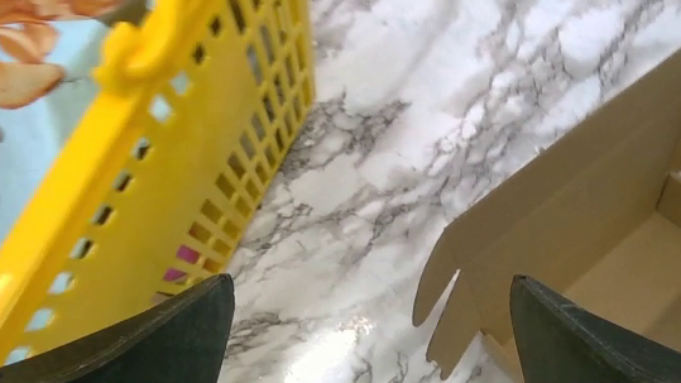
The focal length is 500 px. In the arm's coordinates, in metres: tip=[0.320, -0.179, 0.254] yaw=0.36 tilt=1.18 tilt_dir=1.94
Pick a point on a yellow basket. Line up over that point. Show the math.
Yellow basket: at (167, 167)
Going straight down, the gripper lands at: (390, 341)
Error right in the picture: about -0.100 m
Error up in the picture: about 0.067 m
Picture right, in the arm's axes = (cos(yaw), sin(yaw)) = (cos(0.36), sin(0.36)) = (0.936, 0.352)
Picture up, in the arm's axes = (-sin(yaw), cos(yaw)) = (-0.352, 0.936)
Move = error right * picture right + error up * picture up = -0.100 * (0.936, 0.352) + 0.067 * (-0.352, 0.936) = (-0.117, 0.028) m
Target = tip + move = (0.320, -0.179) + (-0.117, 0.028) = (0.203, -0.151) m
Length of the move = sqrt((-0.117)^2 + 0.028^2) = 0.120 m
Lined up before the move (within 0.02 m)? 0.120 >= 0.02, so no
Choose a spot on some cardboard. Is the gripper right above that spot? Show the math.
Cardboard: at (599, 219)
Going straight down, the gripper lands at: (390, 341)
Error right in the picture: about 0.137 m
Error up in the picture: about 0.071 m
Picture right, in the arm's axes = (cos(yaw), sin(yaw)) = (cos(0.36), sin(0.36)) = (0.936, 0.352)
Picture up, in the arm's axes = (-sin(yaw), cos(yaw)) = (-0.352, 0.936)
Move = error right * picture right + error up * picture up = 0.137 * (0.936, 0.352) + 0.071 * (-0.352, 0.936) = (0.103, 0.115) m
Target = tip + move = (0.320, -0.179) + (0.103, 0.115) = (0.423, -0.064) m
Length of the move = sqrt(0.103^2 + 0.115^2) = 0.154 m
Lined up (within 0.02 m)? 0.154 >= 0.02, so no
